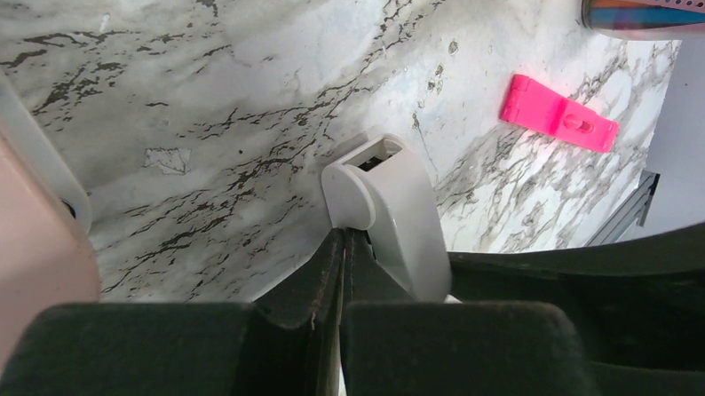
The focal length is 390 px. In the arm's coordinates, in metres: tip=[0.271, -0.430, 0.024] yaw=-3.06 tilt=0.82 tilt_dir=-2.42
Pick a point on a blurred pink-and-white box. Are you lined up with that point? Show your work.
Blurred pink-and-white box: at (25, 236)
Where the gripper would land, going straight down: (346, 236)
Offset right in the picture ≈ -0.085 m
Offset up in the picture ≈ 0.048 m
Picture right, in the arm's axes = (cos(yaw), sin(yaw)) = (cos(-3.06), sin(-3.06)) = (-0.997, -0.082)
Picture up, in the arm's axes = (-sin(yaw), cos(yaw)) = (0.082, -0.997)
Move = offset right × picture right + offset up × picture up = -0.085 × (-0.997, -0.082) + 0.048 × (0.082, -0.997) = (0.089, -0.041) m
Target = tip + move = (0.271, -0.430) + (0.089, -0.041) = (0.360, -0.471) m
Distance to move = √(0.089² + (-0.041)²) = 0.098 m
Lined up (within 0.02 m)? 0.098 ≥ 0.02, so no
